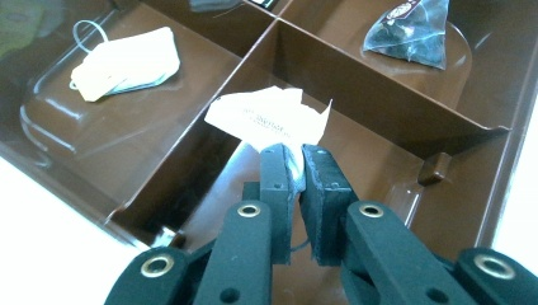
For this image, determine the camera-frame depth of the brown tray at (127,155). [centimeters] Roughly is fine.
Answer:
16 centimeters
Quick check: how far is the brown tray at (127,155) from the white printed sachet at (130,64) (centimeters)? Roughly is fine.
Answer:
6 centimeters
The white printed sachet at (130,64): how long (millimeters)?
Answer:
66 millimeters
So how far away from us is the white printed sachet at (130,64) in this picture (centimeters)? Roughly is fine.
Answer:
17 centimeters
